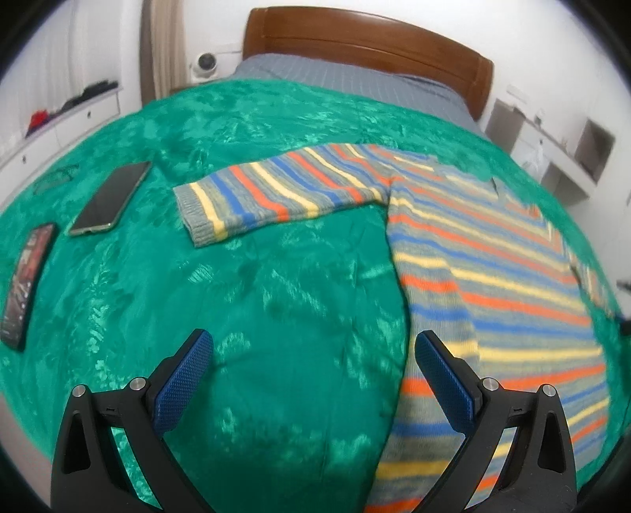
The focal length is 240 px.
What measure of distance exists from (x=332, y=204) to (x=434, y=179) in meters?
0.211

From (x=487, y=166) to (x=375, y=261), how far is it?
0.536 metres

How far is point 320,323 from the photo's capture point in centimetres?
14.6

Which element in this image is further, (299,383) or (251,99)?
(251,99)

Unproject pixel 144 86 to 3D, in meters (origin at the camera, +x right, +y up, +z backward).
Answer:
(-1.366, 1.404, -1.245)

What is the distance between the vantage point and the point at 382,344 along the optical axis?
14.4 cm

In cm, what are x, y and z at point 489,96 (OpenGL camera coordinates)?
(138.1, 124.9, -116.5)

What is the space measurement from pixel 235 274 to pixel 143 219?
0.124 meters

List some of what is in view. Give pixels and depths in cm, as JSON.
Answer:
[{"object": "green bed cover", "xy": [276, 316], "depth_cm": 14.7}]

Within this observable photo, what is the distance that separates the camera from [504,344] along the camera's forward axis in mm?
141

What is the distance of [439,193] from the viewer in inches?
11.50

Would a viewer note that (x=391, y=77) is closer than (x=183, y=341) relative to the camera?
No

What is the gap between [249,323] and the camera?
142 millimetres

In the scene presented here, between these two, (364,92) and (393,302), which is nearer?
(393,302)

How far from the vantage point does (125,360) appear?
0.346 ft

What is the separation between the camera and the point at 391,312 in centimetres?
16.0

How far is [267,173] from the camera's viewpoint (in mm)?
259

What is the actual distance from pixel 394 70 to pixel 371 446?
5.793ft
